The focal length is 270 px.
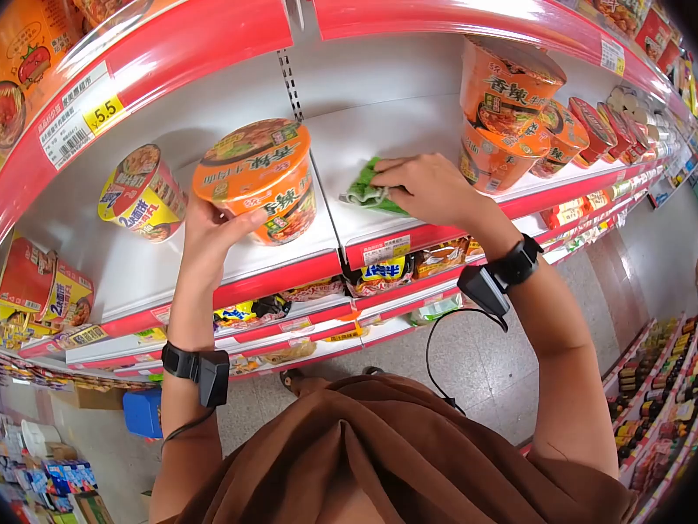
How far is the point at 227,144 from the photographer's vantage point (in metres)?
0.268

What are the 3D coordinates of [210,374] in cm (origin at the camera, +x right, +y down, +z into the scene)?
(-14.0, 11.8, 23.2)

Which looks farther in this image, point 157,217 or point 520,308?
point 157,217

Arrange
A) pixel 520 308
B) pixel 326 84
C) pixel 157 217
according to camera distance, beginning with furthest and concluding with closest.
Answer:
pixel 326 84, pixel 157 217, pixel 520 308

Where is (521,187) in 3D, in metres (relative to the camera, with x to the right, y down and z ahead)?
(0.285, -0.119, 0.362)

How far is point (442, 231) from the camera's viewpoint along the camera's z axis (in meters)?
0.359

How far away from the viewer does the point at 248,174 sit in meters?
0.232

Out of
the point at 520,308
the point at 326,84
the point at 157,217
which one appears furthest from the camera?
the point at 326,84

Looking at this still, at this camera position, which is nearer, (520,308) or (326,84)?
(520,308)

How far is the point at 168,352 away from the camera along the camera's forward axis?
0.239 metres

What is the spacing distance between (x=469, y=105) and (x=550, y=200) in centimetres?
24.2

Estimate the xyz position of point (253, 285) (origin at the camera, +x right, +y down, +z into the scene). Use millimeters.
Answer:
(-125, 31, 337)

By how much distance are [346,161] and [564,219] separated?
707mm

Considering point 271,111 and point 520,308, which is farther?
point 271,111

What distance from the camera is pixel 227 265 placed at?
0.342m

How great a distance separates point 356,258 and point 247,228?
155mm

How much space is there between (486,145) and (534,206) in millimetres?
179

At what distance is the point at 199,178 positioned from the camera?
24.3 cm

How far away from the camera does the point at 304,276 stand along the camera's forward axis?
0.344 meters

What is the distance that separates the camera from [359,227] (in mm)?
345

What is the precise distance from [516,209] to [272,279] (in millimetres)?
395

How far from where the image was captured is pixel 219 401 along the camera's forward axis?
0.249m

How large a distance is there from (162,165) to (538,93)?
1.677 ft
